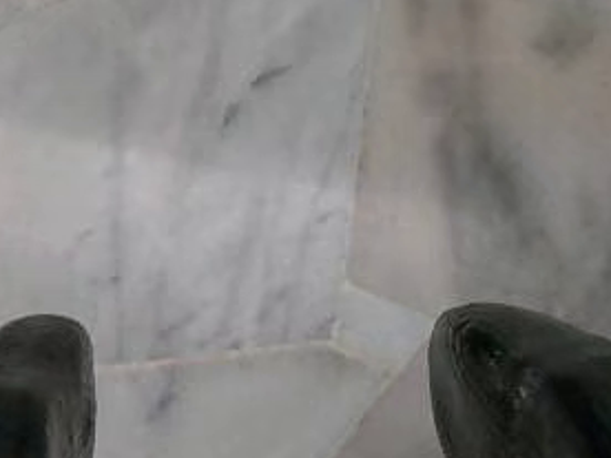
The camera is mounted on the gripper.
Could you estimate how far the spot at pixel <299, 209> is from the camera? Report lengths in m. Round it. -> Approximately 0.69 metres.
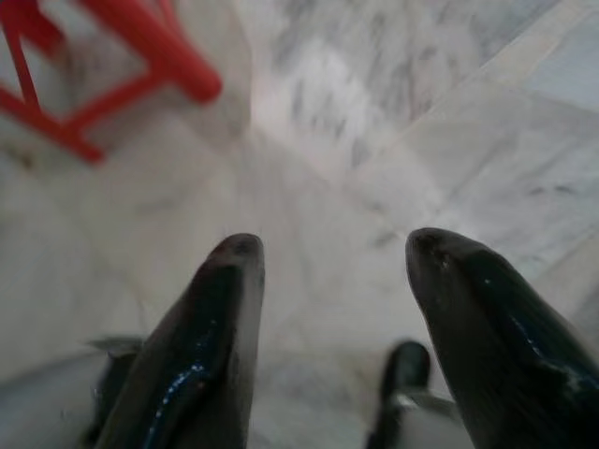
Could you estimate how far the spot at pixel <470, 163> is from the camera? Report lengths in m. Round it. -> Approximately 0.63 metres.
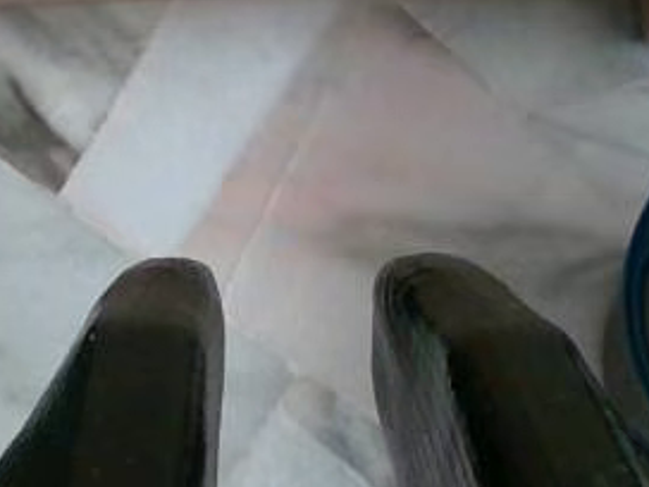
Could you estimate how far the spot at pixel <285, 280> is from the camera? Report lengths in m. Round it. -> Approximately 0.71 metres.
